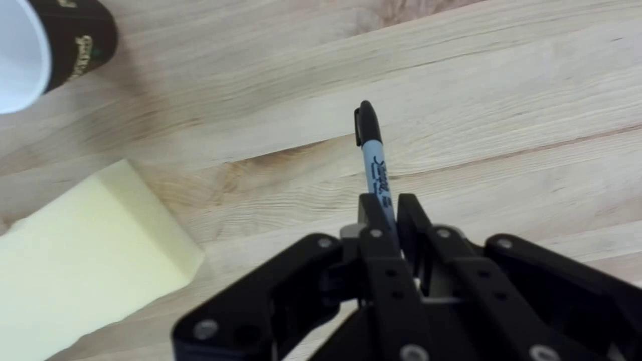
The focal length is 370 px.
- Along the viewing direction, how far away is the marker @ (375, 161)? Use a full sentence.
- The camera is separated from the marker @ (375, 161) by 190 millimeters.
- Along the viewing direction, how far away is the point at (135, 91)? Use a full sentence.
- The camera is separated from the point at (135, 91) by 335 millimeters.
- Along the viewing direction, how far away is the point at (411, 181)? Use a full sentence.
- The camera is separated from the point at (411, 181) by 373 millimeters.
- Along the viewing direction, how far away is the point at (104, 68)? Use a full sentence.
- The camera is separated from the point at (104, 68) by 327 millimeters.
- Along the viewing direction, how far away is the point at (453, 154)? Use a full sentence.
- The camera is separated from the point at (453, 154) by 360 millimeters.
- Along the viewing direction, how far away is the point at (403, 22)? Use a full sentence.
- The camera is separated from the point at (403, 22) by 311 millimeters.
